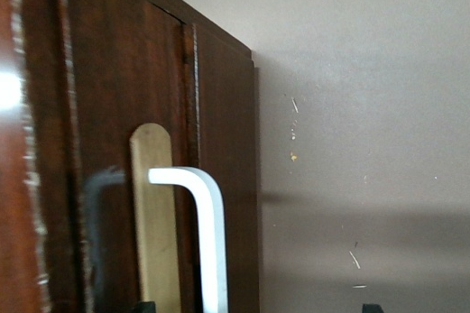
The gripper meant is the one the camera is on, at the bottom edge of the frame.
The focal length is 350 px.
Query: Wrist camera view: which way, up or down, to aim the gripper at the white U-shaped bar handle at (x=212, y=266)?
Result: up
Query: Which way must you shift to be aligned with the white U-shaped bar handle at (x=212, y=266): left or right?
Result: left
